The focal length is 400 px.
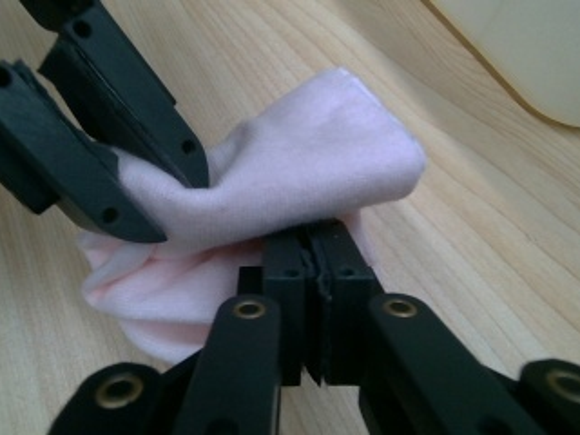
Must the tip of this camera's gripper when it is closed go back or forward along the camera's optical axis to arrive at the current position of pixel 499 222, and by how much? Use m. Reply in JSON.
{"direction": "forward", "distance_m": 0.026}

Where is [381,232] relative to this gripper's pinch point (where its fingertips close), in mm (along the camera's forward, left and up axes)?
(17, -28, 1)

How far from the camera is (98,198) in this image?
68mm

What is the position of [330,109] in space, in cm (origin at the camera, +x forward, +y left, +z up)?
(9.1, -0.9, 2.5)

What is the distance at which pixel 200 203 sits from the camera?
2.97 inches

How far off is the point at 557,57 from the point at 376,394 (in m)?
0.146

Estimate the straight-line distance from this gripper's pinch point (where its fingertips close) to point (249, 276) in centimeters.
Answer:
3.8

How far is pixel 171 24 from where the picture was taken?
164 mm

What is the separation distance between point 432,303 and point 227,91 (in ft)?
0.342

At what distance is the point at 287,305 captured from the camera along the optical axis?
0.206 ft

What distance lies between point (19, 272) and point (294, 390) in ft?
0.277

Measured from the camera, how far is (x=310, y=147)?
0.266 ft

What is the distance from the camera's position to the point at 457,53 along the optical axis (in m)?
0.177

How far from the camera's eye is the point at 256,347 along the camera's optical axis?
0.049 m

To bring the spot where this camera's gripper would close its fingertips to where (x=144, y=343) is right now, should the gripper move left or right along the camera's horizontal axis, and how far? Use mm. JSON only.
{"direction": "left", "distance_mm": 36}

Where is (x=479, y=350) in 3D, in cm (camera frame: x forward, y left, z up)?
(11.6, -5.4, -3.8)

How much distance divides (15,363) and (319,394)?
0.080m

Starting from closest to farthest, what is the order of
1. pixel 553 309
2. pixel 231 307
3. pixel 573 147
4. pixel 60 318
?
1. pixel 231 307
2. pixel 60 318
3. pixel 553 309
4. pixel 573 147

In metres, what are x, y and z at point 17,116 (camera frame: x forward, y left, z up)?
(0.060, 0.043, 0.016)

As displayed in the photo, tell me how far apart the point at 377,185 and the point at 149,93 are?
0.155 ft

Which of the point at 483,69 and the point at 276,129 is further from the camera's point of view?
the point at 483,69

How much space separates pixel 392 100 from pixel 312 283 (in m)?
0.114

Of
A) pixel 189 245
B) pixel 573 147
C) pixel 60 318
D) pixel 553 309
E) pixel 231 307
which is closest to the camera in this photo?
pixel 231 307

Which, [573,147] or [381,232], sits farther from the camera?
[573,147]

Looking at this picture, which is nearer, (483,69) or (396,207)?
(396,207)

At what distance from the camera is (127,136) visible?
0.078 meters

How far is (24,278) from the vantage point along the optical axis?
0.107 metres
